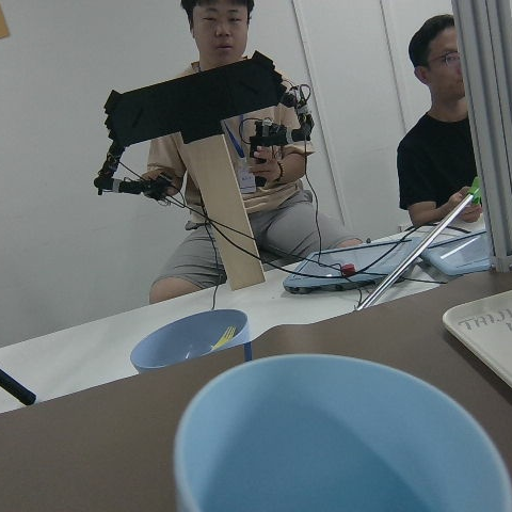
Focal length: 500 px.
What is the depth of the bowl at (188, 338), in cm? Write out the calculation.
Real size ≈ 19.5 cm
Edge pixels: (130, 355), (247, 320)
Size in pixels = sqrt((247 - 130)^2 + (355 - 320)^2) = 122 px
Depth = focal length * real size / size in pixels = 500 * 19.5 / 122 = 79.9 cm
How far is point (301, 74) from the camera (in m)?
2.420
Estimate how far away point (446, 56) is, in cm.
159.6
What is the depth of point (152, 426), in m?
0.557
